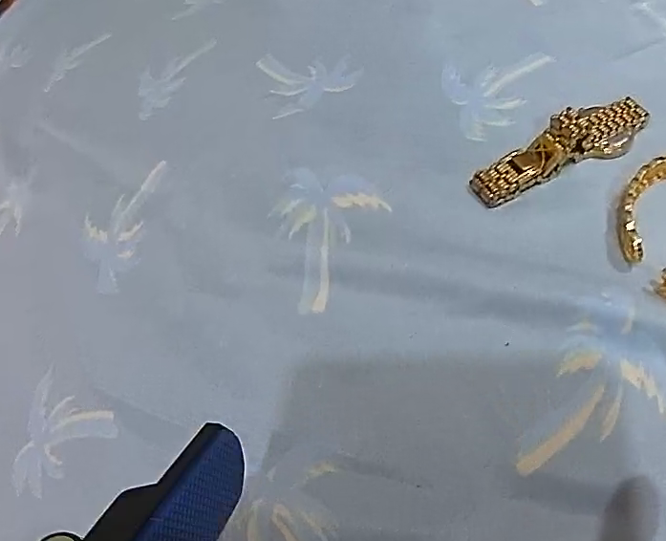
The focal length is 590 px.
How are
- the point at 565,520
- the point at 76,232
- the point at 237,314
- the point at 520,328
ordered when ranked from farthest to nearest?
1. the point at 76,232
2. the point at 237,314
3. the point at 520,328
4. the point at 565,520

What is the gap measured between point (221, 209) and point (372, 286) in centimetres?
7.0

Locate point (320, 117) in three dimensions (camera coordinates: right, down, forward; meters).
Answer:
(-0.006, -0.060, 0.229)

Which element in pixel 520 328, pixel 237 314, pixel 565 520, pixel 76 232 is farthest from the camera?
pixel 76 232

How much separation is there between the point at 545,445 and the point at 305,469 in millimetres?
64

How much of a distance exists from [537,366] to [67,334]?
0.165 metres

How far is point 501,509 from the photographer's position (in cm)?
13.3

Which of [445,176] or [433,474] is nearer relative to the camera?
[433,474]

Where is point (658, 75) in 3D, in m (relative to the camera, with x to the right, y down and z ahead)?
(0.125, -0.078, 0.195)

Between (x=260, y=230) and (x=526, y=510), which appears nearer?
(x=526, y=510)

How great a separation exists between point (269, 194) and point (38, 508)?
0.139 meters

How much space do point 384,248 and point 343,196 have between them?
28mm

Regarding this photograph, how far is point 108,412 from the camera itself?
0.182 metres

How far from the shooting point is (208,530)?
101mm

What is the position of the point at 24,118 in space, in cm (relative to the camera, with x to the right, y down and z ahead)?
(-18.8, -8.5, 30.7)

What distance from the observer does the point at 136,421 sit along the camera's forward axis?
178 mm

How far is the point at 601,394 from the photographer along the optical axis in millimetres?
140

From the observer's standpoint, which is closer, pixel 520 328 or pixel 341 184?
pixel 520 328

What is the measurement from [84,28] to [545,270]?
342 mm

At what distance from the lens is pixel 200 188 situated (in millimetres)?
225

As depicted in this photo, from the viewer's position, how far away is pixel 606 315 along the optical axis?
0.151 m

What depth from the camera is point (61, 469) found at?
0.577 feet

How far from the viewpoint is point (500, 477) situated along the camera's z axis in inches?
5.43
